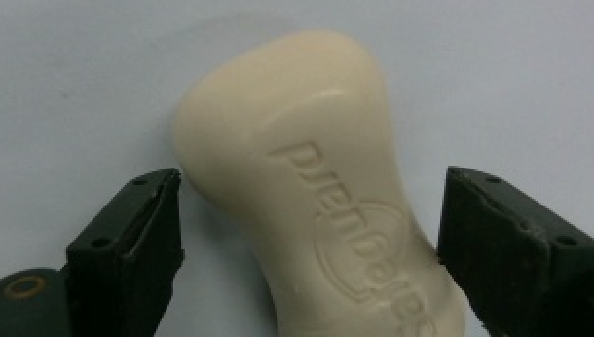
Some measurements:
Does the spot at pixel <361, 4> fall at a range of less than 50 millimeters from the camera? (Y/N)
N
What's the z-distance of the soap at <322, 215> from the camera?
84 millimeters
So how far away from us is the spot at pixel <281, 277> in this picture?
88 millimeters
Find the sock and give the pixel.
not in the image
